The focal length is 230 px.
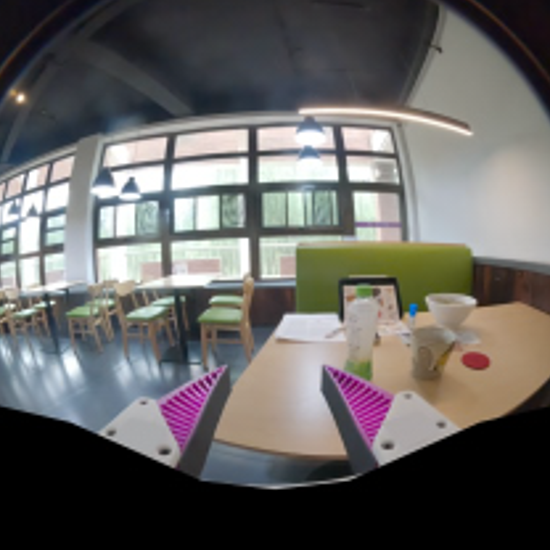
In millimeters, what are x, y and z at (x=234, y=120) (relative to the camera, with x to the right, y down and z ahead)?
(-730, -2765, 3415)

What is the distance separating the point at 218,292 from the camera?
10.026 feet

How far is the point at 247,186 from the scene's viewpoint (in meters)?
3.687

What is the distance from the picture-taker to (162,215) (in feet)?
11.728

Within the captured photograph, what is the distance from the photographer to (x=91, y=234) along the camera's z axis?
311.2 centimetres

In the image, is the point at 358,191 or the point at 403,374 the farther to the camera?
the point at 358,191

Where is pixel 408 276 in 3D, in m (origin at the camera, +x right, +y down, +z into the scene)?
(0.886, 0.005, 1.359)

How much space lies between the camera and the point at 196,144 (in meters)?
3.574

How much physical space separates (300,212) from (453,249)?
2.743 m

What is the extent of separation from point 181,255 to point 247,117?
2.710 meters

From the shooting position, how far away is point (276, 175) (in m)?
3.716

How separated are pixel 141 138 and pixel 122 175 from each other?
0.815m

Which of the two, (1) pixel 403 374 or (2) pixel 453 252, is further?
(2) pixel 453 252

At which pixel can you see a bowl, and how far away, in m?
(450, 313), 0.559 m

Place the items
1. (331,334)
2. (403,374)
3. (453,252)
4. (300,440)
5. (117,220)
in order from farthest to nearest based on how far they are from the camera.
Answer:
(117,220) → (453,252) → (331,334) → (403,374) → (300,440)

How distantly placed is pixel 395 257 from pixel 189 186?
3.511 meters

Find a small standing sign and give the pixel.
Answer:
[371,294]

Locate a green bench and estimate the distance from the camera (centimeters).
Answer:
(376, 268), 138.1 centimeters

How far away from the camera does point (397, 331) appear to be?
662 millimetres

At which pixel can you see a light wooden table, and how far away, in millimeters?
[284,408], 336 millimeters

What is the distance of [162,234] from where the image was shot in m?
3.599
